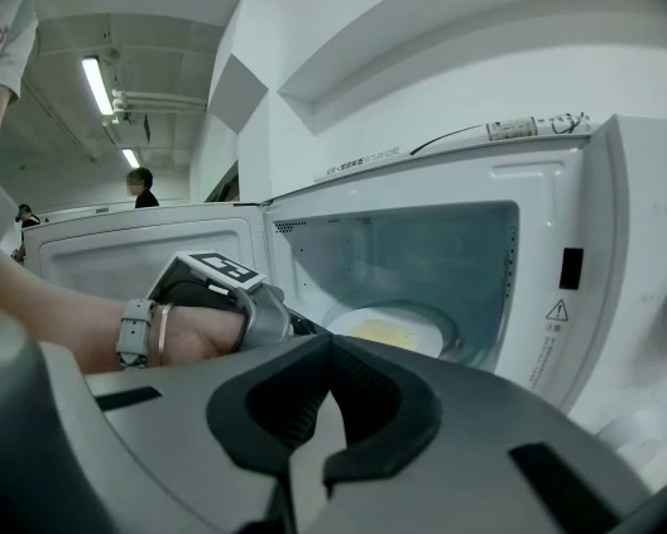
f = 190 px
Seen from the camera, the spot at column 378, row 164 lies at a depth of 129 millimeters.
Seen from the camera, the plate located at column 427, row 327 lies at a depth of 254 millimeters.
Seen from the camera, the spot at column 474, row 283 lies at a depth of 305 millimeters.
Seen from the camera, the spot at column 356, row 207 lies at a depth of 155 millimeters.
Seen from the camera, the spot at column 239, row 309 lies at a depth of 125 millimeters.
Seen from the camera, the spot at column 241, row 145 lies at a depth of 772 millimeters.
